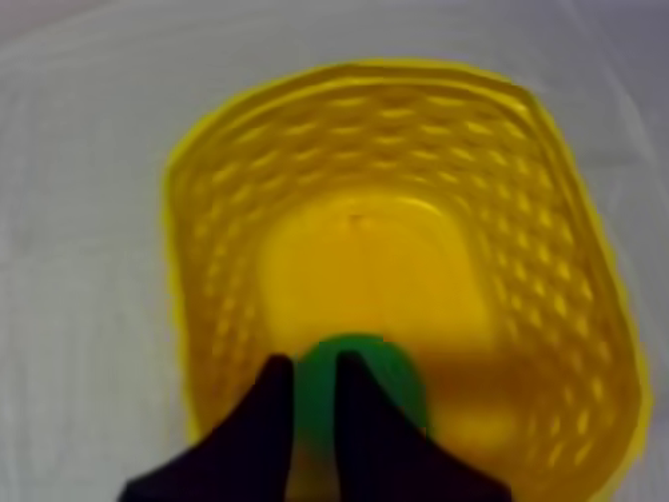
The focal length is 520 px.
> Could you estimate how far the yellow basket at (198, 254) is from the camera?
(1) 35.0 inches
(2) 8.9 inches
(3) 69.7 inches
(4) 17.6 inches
2
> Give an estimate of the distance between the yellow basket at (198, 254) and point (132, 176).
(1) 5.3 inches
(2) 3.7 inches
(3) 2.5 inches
1
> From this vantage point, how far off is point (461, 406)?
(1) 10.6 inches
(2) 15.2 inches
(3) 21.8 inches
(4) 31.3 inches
1
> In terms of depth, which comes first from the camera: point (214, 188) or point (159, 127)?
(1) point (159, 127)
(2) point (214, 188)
2
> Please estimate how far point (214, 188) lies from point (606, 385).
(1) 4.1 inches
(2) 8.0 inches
2
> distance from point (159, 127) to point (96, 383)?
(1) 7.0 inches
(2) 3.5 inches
1
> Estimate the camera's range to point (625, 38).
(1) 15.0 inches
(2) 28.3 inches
1
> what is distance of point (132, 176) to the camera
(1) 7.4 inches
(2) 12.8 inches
2
